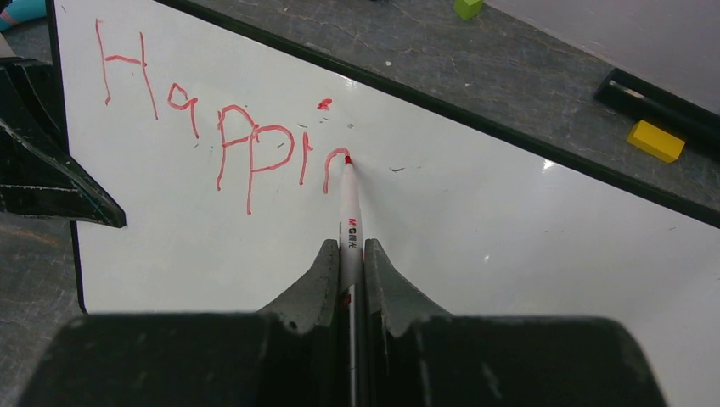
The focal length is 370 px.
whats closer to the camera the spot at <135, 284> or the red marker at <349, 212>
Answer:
the red marker at <349, 212>
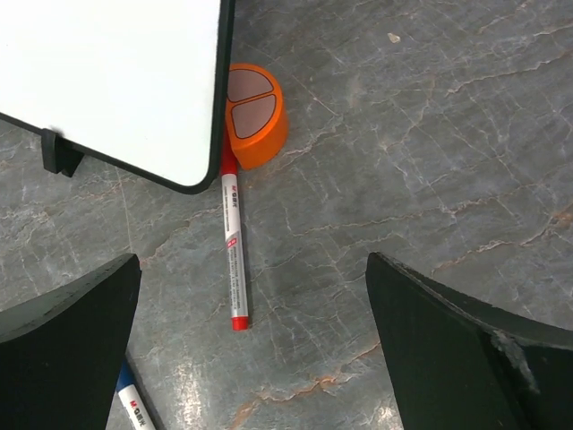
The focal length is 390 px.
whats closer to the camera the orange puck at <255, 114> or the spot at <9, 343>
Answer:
the spot at <9, 343>
